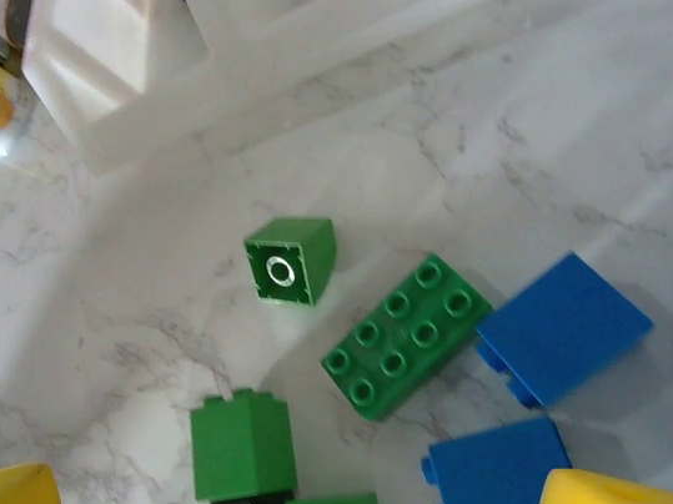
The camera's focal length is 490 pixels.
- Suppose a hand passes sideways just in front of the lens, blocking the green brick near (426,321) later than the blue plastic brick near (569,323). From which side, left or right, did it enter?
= right
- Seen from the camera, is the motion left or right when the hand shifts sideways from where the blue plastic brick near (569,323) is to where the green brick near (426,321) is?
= left
